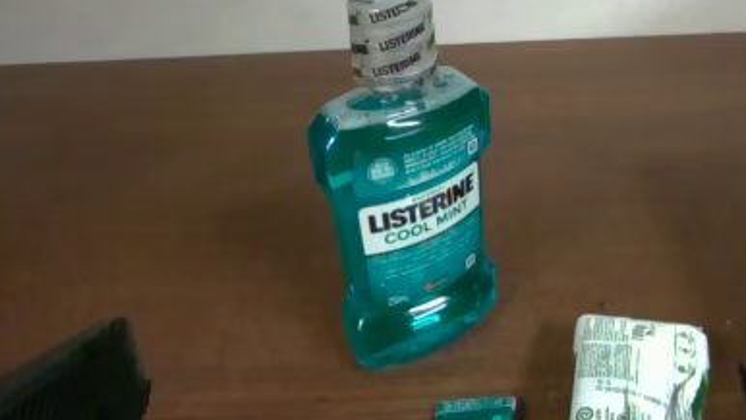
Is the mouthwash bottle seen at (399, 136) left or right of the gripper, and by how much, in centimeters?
1.9 centimeters left
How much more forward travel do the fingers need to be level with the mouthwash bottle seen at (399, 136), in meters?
about 0.141 meters
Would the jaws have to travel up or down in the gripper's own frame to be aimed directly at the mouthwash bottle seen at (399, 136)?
down
